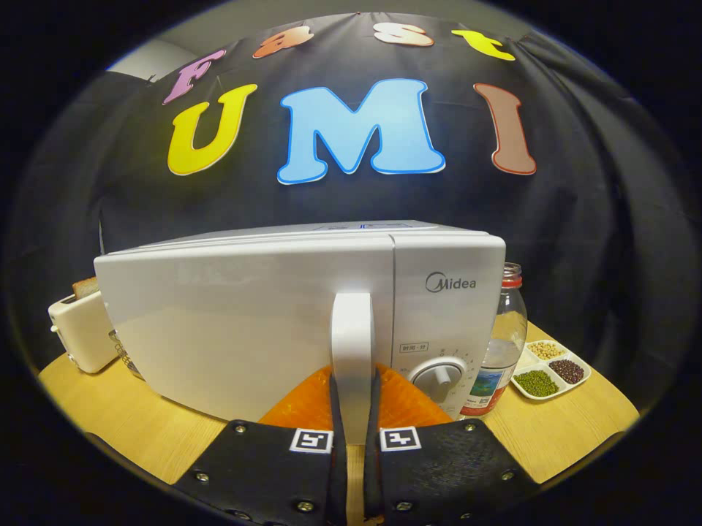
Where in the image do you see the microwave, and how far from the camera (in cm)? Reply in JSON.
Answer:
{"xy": [291, 307], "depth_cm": 13.2}

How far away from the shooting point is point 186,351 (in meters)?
0.15

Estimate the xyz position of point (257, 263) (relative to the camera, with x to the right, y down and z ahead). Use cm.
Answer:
(-5.3, 0.0, 12.8)

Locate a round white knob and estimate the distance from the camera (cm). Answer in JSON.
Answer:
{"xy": [439, 378], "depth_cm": 13.2}

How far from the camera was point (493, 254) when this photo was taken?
0.12 metres

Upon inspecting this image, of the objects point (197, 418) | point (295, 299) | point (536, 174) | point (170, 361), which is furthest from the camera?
point (536, 174)

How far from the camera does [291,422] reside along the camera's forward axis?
0.244 feet

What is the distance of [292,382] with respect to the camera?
5.64 inches

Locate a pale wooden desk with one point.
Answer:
(116,409)

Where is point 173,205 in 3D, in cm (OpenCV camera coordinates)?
(-48.7, -18.7, 50.8)

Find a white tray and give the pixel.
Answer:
[551, 370]

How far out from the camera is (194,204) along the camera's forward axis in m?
0.50

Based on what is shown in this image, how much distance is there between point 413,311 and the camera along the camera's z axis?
0.423 feet

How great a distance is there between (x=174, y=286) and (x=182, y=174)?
579 mm

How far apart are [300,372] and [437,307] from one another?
3.95 inches

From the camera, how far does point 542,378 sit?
0.22 meters

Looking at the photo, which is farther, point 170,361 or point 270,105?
point 270,105

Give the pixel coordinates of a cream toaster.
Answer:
(78,329)

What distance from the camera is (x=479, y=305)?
12.7cm

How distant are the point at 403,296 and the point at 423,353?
0.05 metres

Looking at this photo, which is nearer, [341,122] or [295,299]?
[295,299]

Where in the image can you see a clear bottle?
[502,343]

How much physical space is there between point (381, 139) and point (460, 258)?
0.42 metres
